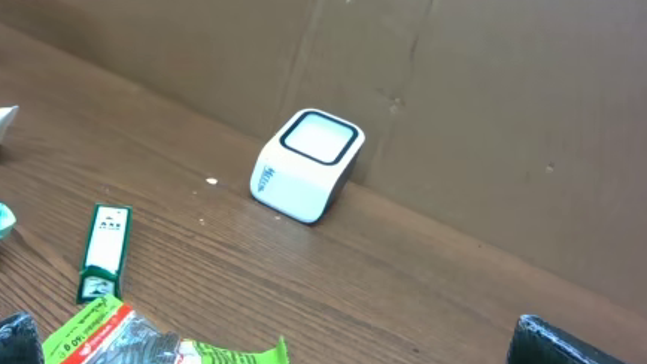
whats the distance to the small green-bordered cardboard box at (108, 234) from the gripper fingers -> Roughly 0.306 m.
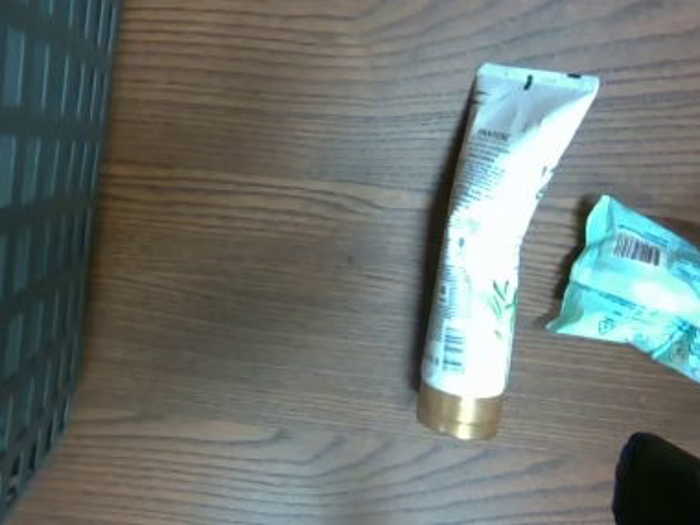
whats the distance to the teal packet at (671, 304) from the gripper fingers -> Roughly 0.306 m.
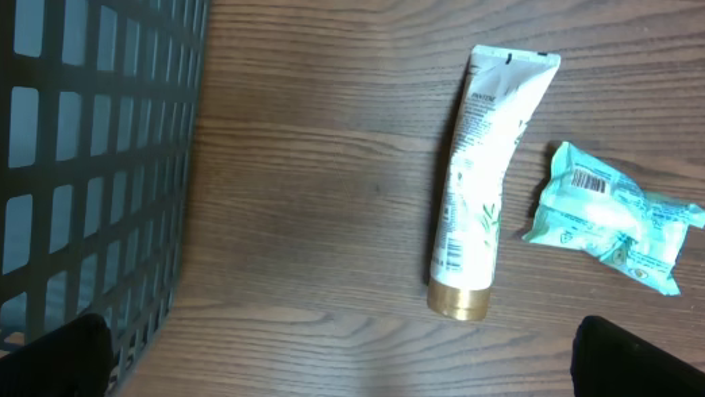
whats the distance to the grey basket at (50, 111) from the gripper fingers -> Roughly 0.130 m.
